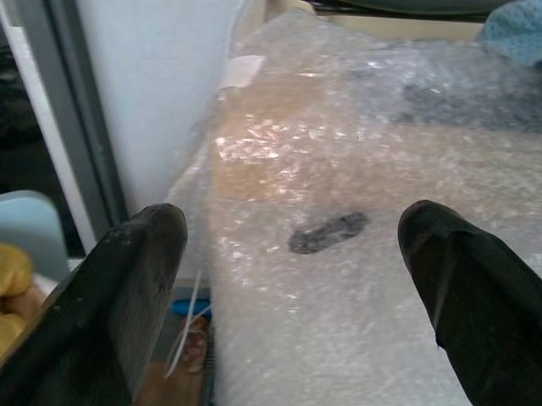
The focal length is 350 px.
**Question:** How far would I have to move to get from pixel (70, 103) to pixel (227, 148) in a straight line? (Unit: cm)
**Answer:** Approx. 63.6 cm.

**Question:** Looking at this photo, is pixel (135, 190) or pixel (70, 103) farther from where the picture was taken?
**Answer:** Pixel (135, 190).

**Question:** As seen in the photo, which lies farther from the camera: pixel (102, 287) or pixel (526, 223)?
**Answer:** Pixel (526, 223).

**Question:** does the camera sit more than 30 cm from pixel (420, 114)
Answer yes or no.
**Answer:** No.

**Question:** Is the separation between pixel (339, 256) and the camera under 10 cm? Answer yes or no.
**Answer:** No.

